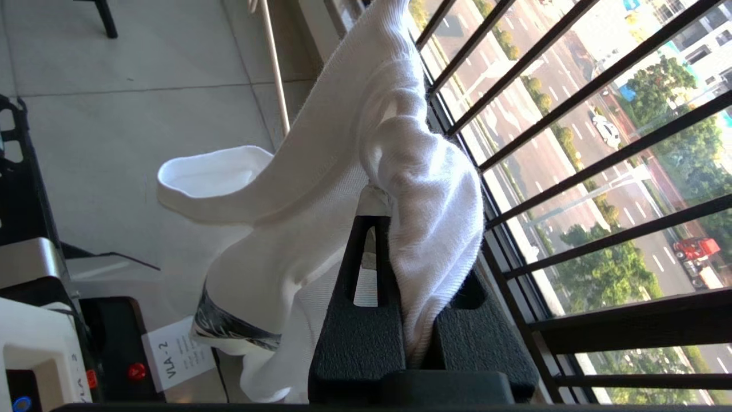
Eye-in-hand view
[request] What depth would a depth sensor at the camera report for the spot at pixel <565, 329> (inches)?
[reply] 32.6
